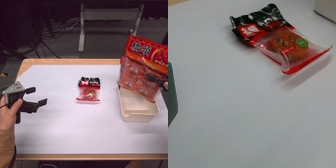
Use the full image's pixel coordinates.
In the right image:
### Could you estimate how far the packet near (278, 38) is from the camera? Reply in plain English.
The packet near (278, 38) sits 33.5cm from the camera.

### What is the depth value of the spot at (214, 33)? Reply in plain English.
The spot at (214, 33) appears at a camera distance of 36.0cm.

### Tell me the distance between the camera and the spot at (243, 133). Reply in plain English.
The camera is separated from the spot at (243, 133) by 23.9cm.

